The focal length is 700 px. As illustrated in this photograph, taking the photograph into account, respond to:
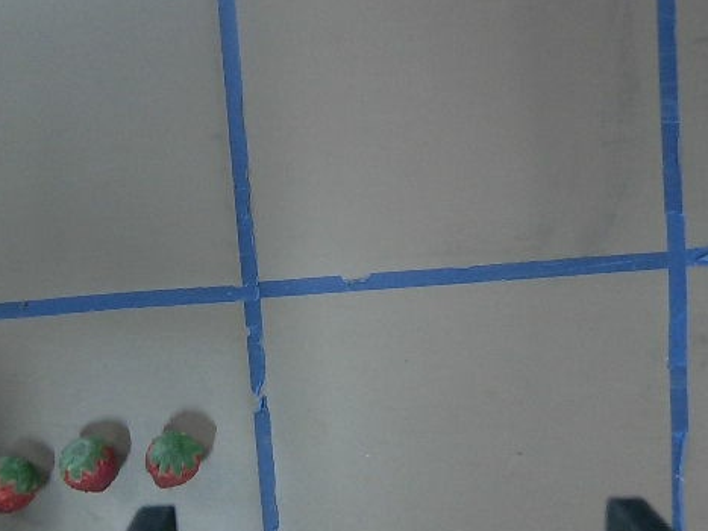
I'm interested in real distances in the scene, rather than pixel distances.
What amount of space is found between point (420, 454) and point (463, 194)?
0.511 ft

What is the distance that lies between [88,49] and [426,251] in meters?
0.228

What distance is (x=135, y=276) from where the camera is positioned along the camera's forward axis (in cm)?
41.6

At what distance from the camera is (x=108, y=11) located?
1.312 ft

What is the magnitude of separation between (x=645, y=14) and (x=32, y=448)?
44.0 cm

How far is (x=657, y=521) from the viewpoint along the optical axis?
0.135m

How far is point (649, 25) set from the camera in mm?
392

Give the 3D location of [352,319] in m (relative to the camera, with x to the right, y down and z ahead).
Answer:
(-0.001, 0.032, 0.415)

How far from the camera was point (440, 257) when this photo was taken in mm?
409

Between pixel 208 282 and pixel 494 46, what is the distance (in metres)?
0.213

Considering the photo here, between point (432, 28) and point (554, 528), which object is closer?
point (432, 28)

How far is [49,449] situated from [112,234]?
141 millimetres

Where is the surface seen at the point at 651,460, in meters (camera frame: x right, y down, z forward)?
(0.174, 0.114, 0.418)

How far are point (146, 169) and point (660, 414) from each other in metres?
0.332

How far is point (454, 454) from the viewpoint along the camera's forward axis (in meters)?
0.421

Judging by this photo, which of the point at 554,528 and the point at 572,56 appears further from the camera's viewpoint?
the point at 554,528

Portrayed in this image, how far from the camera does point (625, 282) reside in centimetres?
40.7

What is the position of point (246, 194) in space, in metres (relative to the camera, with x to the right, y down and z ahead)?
(-0.063, -0.041, 0.409)

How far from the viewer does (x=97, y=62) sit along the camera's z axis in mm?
403

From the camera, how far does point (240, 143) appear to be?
15.98 inches
